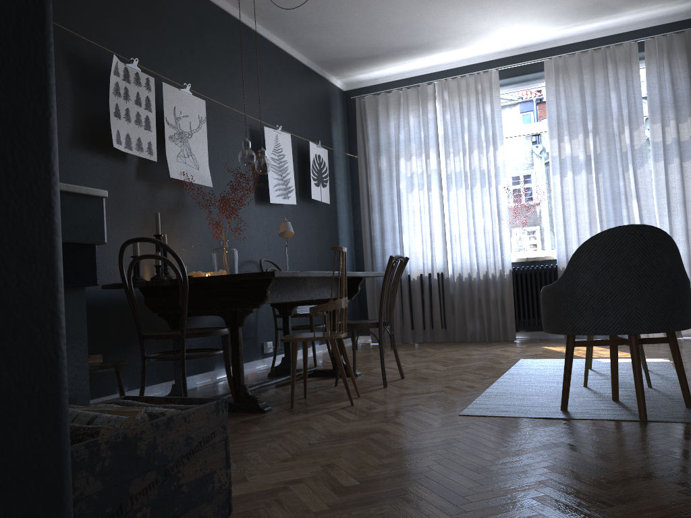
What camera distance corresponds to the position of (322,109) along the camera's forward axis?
6.44m

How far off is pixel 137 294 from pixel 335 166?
11.1ft

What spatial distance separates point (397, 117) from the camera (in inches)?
258

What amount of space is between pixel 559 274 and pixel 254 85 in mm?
3389

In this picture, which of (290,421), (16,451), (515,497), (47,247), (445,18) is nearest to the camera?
(16,451)

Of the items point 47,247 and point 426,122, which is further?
point 426,122

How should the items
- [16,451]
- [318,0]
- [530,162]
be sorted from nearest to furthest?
[16,451] < [318,0] < [530,162]

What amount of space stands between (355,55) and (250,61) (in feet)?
4.52

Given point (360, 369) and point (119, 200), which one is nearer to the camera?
point (119, 200)

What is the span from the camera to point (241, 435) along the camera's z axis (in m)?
2.63

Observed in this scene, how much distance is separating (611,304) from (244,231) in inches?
123

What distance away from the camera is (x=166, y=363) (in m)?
3.96

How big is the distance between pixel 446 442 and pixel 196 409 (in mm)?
1117

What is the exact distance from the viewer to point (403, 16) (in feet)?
17.4

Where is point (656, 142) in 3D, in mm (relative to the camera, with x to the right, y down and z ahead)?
(2865, -1159, 5504)

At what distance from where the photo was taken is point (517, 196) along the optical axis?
6400 mm

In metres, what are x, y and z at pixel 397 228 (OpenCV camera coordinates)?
(0.57, -0.44, 6.58)

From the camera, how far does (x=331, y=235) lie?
6.43 m

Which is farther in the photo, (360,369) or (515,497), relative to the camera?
(360,369)

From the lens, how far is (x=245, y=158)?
3738mm

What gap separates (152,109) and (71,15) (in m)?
0.69

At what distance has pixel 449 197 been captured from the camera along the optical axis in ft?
20.5

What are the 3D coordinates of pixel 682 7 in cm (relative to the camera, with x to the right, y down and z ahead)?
(306, -238, 544)
